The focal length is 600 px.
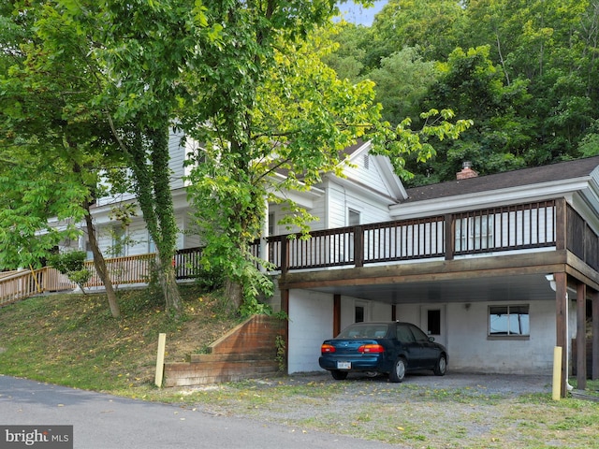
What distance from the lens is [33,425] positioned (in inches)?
306

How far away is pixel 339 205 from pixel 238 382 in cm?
853

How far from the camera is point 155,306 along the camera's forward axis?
54.6 feet

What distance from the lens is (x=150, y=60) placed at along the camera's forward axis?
40.1 ft

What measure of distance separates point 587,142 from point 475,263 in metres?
24.6

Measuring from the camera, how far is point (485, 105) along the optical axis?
37969mm

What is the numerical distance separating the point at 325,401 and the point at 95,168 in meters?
10.2

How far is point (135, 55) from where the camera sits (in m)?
11.8

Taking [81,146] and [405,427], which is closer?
[405,427]

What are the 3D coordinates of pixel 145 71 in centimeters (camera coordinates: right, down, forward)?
(-336, -334, 1305)

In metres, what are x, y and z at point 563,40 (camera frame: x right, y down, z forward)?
(18.48, -12.86, 41.78)

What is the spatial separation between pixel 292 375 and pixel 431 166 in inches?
964

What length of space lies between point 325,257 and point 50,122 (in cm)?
784

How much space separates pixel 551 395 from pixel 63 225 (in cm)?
2206

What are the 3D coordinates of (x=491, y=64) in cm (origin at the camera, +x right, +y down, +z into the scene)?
(1305, -1089, 4056)

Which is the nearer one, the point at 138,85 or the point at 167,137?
the point at 138,85

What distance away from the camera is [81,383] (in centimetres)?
1191

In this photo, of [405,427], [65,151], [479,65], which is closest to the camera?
[405,427]

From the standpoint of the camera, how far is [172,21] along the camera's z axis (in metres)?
11.6

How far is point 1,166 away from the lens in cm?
1617

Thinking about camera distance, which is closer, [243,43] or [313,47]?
[243,43]

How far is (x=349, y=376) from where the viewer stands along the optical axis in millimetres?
15789

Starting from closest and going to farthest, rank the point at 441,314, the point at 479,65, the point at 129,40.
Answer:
the point at 129,40 → the point at 441,314 → the point at 479,65
